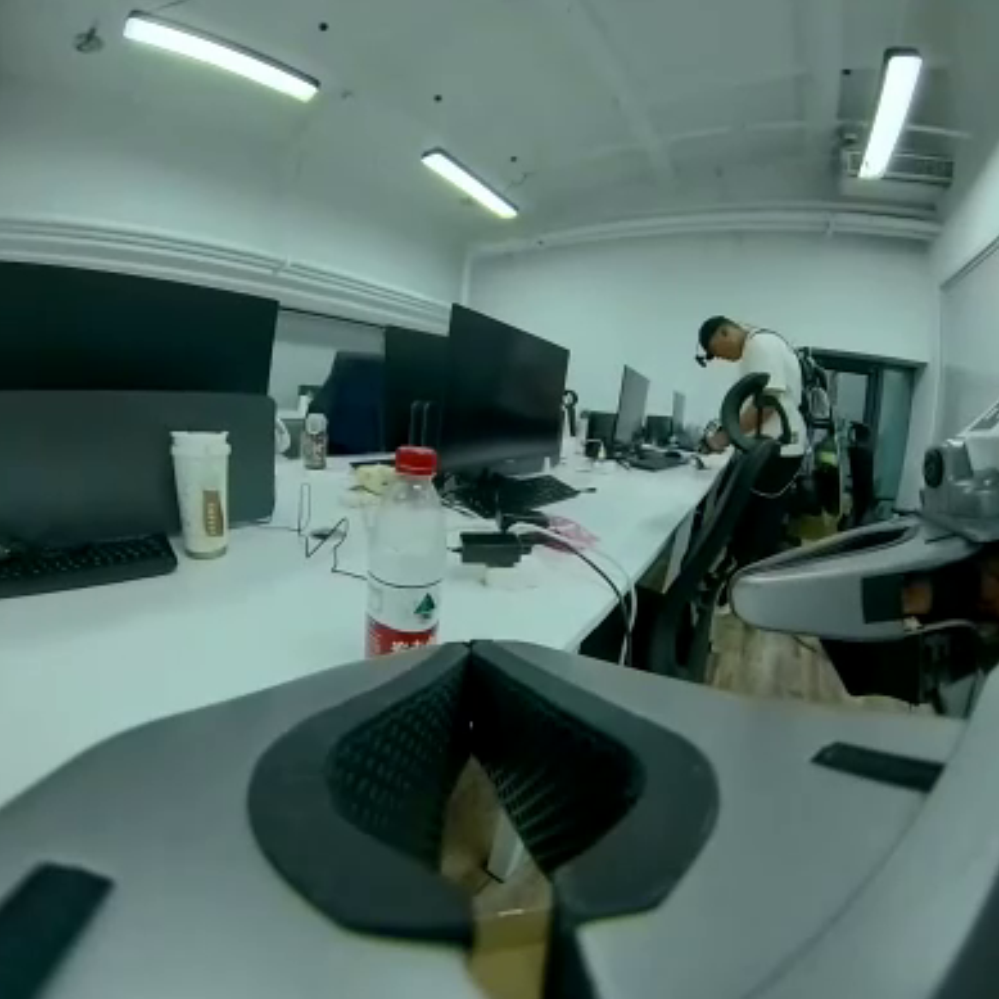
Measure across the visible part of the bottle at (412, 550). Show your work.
True size ≈ 6.0 cm
Edges: (367, 549), (444, 552)
Size in the image = √((444 - 367)² + (552 - 549)²) = 77 px
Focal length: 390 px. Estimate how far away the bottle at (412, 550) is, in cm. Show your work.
Distance = focal length · true size / size in the image = 390 · 6.0 / 77 = 30.4 cm
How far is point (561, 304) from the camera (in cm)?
398.6
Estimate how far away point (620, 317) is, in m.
3.626
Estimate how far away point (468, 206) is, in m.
4.013
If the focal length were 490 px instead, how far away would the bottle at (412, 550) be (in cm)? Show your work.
Distance = focal length · true size / size in the image = 490 · 6.0 / 77 = 38.2 cm
